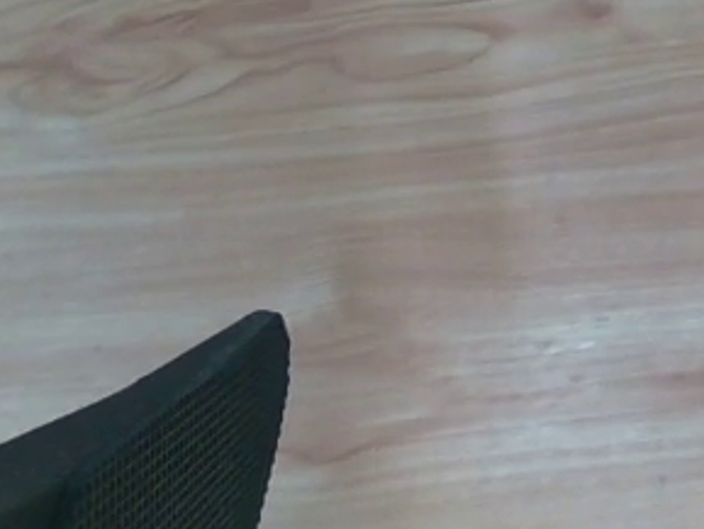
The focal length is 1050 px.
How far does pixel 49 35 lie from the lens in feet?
0.980

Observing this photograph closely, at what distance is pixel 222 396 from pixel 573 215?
0.623 ft

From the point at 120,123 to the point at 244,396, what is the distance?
18.2cm

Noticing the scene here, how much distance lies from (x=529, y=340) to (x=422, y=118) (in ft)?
0.233

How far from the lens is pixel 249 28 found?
0.295 meters

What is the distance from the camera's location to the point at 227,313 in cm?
30.6

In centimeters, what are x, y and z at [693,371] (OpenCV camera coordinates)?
(10.1, 3.2, 30.1)

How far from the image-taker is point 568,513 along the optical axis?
30.8cm

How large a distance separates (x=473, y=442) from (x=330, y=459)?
4.1cm

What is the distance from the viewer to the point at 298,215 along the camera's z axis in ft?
0.989

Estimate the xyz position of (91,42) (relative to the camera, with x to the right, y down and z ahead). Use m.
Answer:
(-0.069, -0.061, 0.298)

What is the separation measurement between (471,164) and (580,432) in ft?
0.279

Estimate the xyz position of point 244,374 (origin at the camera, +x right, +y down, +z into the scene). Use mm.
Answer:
(-12, 13, 133)

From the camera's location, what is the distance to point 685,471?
11.99 inches

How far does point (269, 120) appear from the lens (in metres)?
0.298

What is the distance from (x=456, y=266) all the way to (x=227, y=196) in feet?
0.219

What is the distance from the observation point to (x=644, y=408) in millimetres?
303

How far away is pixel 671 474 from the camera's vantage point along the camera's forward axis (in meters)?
0.305
